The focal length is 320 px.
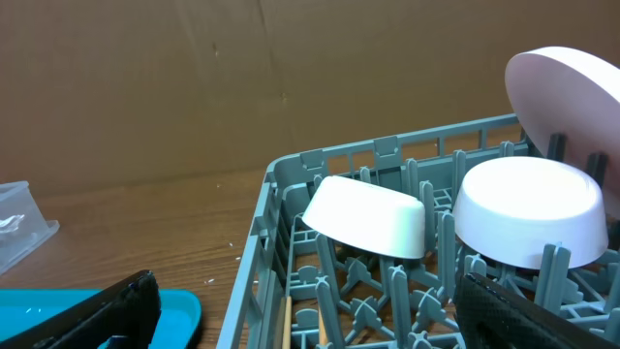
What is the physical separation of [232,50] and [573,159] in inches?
20.47

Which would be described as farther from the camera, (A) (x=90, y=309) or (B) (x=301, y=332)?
(B) (x=301, y=332)

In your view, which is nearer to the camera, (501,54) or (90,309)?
(90,309)

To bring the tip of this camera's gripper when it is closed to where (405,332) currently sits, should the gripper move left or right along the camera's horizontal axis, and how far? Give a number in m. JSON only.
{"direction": "right", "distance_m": 0.073}

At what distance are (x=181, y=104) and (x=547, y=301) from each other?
0.623 m

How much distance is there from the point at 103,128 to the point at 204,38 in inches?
12.37

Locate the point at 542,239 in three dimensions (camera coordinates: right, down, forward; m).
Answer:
(0.176, 0.050, 0.234)

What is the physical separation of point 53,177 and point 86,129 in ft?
0.604

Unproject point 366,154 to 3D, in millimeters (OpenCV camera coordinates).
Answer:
(76, -24, 406)

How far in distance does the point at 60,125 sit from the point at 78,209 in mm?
192

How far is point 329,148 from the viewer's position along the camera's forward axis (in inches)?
15.85

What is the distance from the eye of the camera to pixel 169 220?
0.538 meters

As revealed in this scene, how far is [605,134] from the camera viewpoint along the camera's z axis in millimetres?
249

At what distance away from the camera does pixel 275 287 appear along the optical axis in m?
0.272

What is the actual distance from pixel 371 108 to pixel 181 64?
36.3cm

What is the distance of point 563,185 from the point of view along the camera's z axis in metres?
0.247

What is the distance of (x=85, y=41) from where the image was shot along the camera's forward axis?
59.1 cm

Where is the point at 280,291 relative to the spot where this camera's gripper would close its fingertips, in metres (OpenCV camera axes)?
(-0.025, 0.075, 0.197)

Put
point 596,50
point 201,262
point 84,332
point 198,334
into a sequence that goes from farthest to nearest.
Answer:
1. point 596,50
2. point 201,262
3. point 198,334
4. point 84,332

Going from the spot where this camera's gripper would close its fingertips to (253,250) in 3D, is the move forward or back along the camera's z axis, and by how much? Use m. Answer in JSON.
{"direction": "forward", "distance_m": 0.155}

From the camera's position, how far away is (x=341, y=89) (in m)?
0.569

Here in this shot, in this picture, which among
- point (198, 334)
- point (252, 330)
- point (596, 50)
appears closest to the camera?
point (252, 330)

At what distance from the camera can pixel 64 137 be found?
0.693 meters

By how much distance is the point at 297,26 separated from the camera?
0.533m

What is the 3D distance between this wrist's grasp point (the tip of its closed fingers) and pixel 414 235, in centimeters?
18.9

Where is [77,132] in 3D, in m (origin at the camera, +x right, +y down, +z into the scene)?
(-0.505, -0.089, 0.683)
